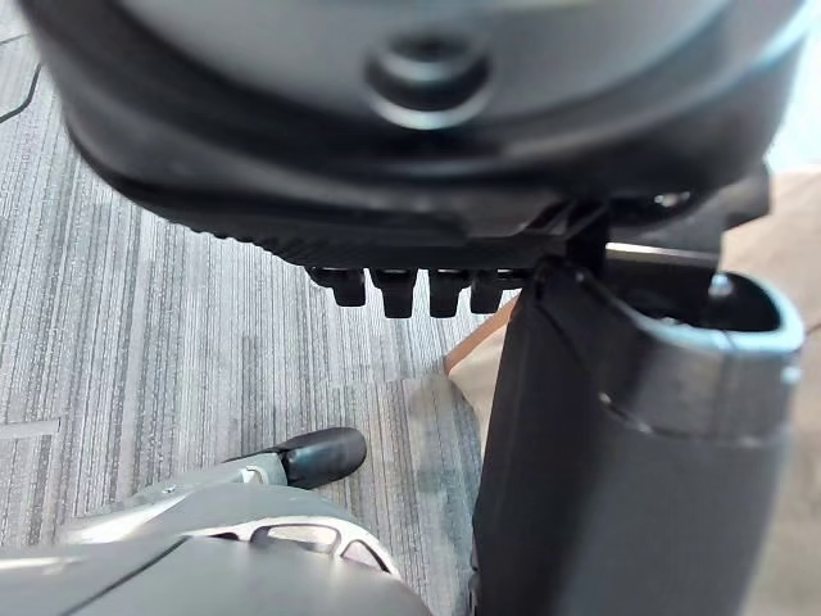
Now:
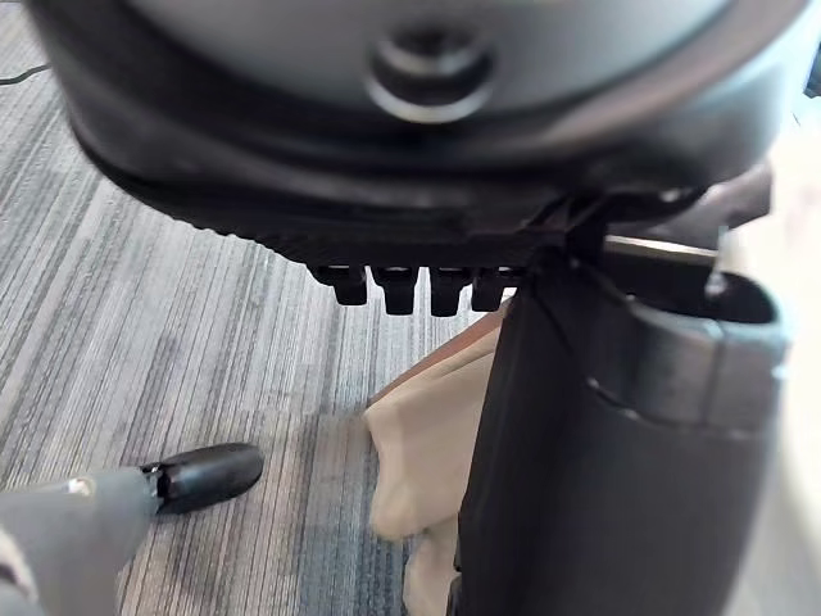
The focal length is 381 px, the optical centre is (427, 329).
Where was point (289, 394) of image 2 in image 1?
[370, 366]
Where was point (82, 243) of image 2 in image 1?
[147, 266]
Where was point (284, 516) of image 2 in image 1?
[394, 474]
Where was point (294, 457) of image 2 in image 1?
[389, 421]
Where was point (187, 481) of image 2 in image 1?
[304, 464]
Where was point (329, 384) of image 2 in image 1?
[403, 350]
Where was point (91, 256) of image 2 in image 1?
[159, 276]
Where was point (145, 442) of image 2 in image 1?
[257, 432]
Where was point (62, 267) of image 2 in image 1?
[137, 293]
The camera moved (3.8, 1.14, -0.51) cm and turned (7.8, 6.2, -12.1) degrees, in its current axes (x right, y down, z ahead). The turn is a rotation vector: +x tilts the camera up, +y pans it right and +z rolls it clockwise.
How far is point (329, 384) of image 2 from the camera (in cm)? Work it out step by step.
Same point in image 1: (403, 350)
Lens distortion: small
With the camera's turn undone = (403, 350) rotated by (-7.8, -6.2, 12.1) degrees = (351, 393)
Disparity in x = 351 - 329 = 22 px
Pixels from centre = 351 - 427 = -76 px
Depth = (focal length · move right - pixels from centre · move ahead) / disparity = (381 · 3.8 - (-76) · (-0.51)) / 22 = (1447.8 - 38.76) / 22 = 1409.04 / 22 = 64.0 cm
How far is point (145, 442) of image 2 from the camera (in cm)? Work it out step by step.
Same point in image 1: (257, 432)
Lens distortion: small
With the camera's turn undone = (257, 432) rotated by (-7.8, -6.2, 12.1) degrees = (170, 451)
Disparity in x = 170 - 145 = 25 px
Pixels from centre = 170 - 427 = -257 px
Depth = (focal length · move right - pixels from centre · move ahead) / disparity = (381 · 3.8 - (-257) · (-0.51)) / 25 = (1447.8 - 131.07) / 25 = 1316.73 / 25 = 52.7 cm
